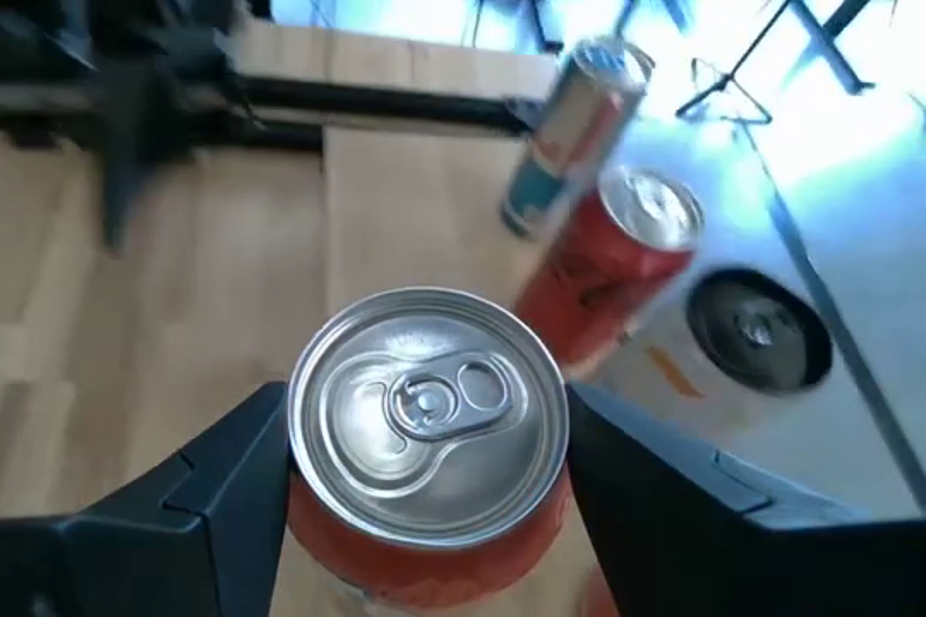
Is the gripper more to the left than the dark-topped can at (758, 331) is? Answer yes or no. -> yes
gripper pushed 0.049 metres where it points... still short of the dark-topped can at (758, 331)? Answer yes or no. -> yes
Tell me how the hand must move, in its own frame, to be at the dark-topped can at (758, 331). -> 0.124 metres right / 0.022 metres down / 0.088 metres forward
